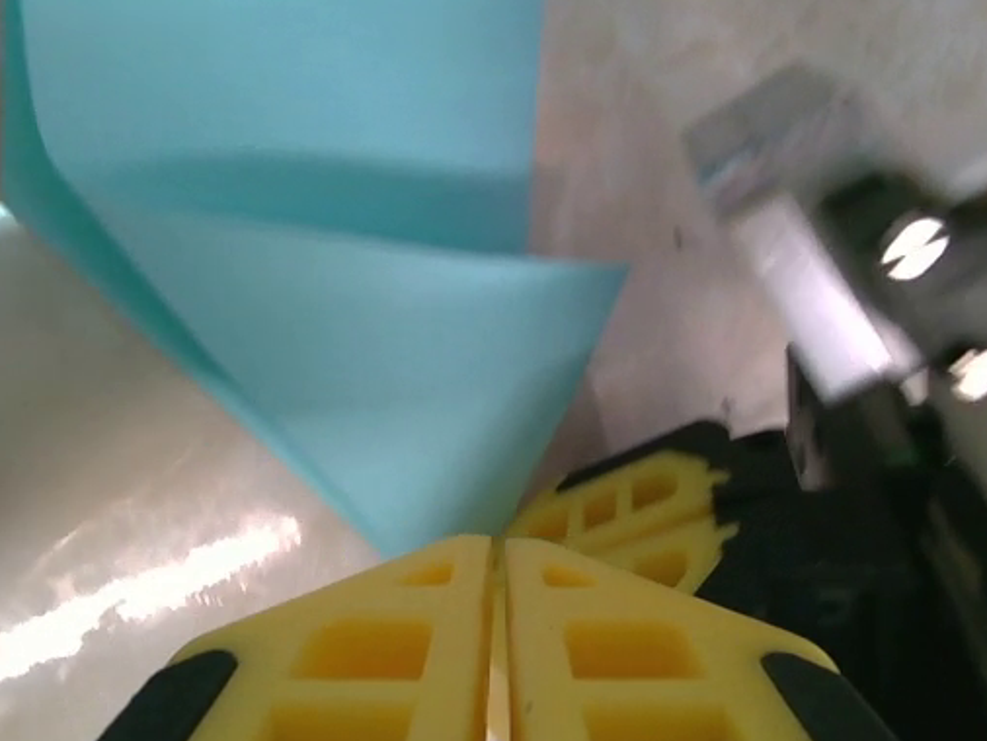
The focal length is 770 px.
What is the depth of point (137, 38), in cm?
10.9
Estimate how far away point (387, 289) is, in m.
0.14
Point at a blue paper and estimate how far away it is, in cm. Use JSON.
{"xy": [274, 24], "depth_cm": 12.2}
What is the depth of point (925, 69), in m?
0.29
